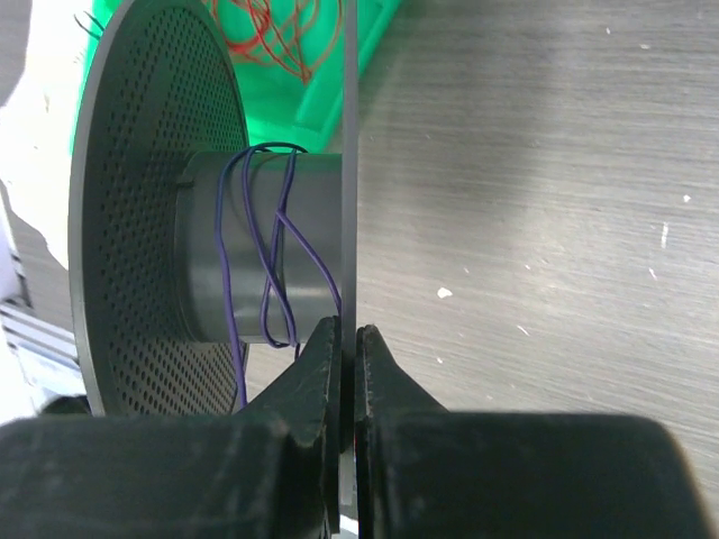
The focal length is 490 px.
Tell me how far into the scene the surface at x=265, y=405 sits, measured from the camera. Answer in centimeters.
8.4 cm
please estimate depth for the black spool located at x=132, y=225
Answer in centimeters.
13.6 cm
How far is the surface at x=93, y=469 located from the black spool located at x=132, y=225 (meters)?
0.116 m
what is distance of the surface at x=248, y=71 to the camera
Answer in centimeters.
36.4 cm
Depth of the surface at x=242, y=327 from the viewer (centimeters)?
17.6 cm
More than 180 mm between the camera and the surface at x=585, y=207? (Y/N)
Y
